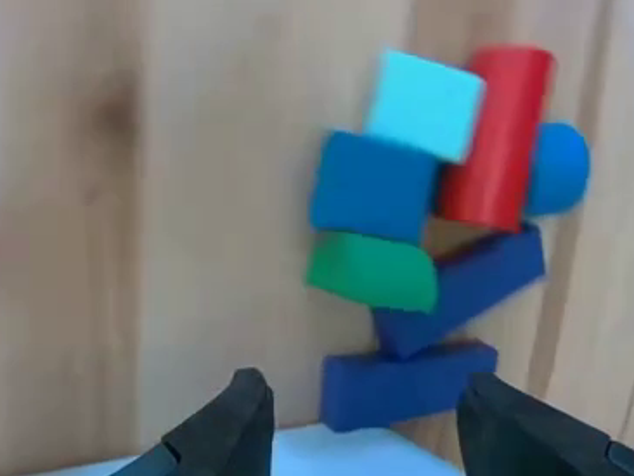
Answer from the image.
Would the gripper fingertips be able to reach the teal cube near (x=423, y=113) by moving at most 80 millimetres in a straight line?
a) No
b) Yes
a
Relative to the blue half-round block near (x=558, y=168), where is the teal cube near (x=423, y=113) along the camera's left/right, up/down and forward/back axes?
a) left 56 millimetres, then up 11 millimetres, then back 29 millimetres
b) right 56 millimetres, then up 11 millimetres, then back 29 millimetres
a
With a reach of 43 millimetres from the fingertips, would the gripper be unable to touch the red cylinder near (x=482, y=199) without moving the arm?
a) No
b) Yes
b
